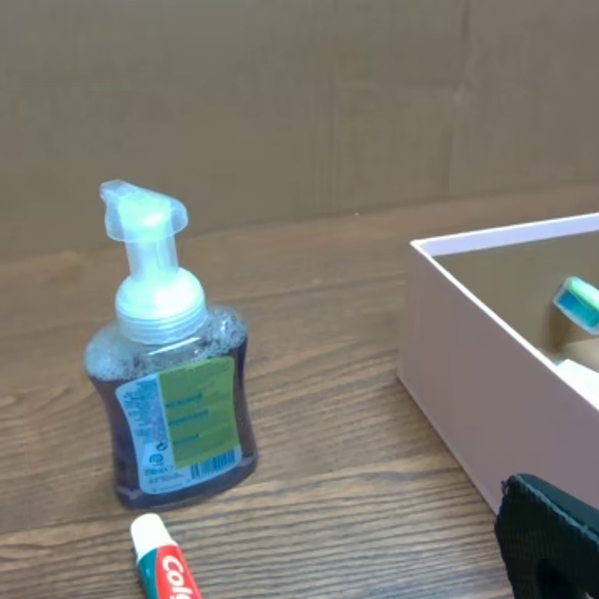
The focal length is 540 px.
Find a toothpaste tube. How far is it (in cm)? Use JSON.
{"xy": [163, 568], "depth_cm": 24.4}
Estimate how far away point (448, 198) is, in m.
0.658
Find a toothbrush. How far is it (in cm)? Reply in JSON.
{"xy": [586, 305], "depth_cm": 34.9}
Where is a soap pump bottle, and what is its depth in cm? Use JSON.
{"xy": [163, 356], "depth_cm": 25.2}
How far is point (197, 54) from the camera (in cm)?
53.2
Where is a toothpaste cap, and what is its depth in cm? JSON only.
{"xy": [148, 533], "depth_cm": 26.3}
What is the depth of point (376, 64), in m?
0.565
